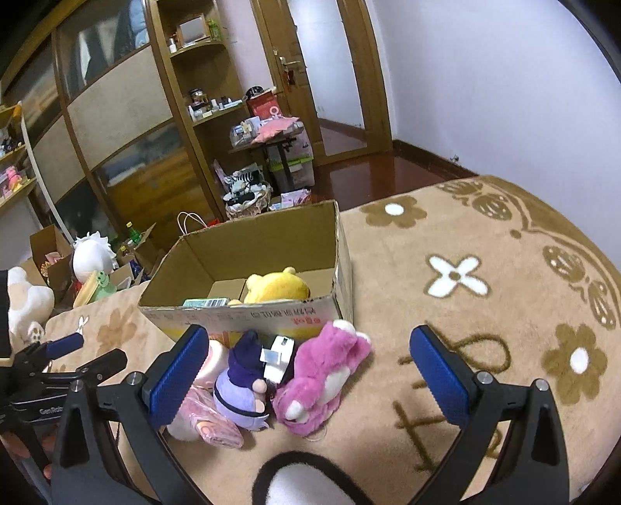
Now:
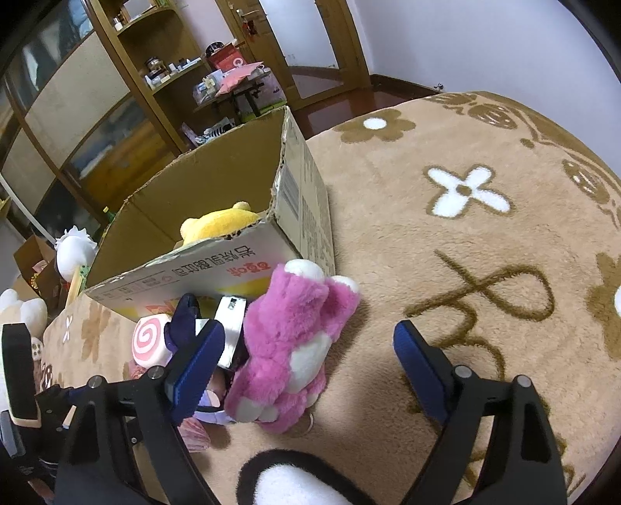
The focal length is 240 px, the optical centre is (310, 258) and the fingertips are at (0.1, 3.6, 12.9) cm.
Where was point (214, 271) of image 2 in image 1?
[282, 318]
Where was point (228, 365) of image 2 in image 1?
[279, 382]
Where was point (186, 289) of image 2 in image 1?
[249, 326]
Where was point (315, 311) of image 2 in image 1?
[346, 352]
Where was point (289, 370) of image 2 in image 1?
[324, 387]
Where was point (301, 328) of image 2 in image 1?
[337, 361]
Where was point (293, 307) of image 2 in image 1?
[336, 347]
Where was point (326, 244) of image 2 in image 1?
[350, 308]
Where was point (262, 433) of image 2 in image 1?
[285, 438]
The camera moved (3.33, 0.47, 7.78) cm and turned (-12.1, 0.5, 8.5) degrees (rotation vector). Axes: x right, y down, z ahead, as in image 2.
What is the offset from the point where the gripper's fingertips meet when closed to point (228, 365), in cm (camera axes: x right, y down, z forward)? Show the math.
Same point in image 1: (279, 382)
Lens distortion: too large to triangulate
Depth by eye ≈ 12.7 cm
Right of the camera ≈ -4.9 cm
Down from the camera ≈ 6.4 cm
Offset = (right, down, depth) - fingertips = (-4.9, 6.4, 12.7) - (0.1, 3.6, 12.9) = (-5.0, 2.8, -0.2) cm
Would the fingertips close on that exact spot? no
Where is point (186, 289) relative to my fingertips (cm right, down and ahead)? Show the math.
Same point in image 1: (249, 326)
Lens distortion: too large to triangulate
Depth by eye ≈ 14.5 cm
Right of the camera ≈ -8.3 cm
Down from the camera ≈ 2.1 cm
Offset = (right, down, depth) - fingertips = (-8.3, 2.1, 14.5) - (0.1, 3.6, 12.9) = (-8.4, -1.5, 1.6) cm
Would the fingertips close on that exact spot? no
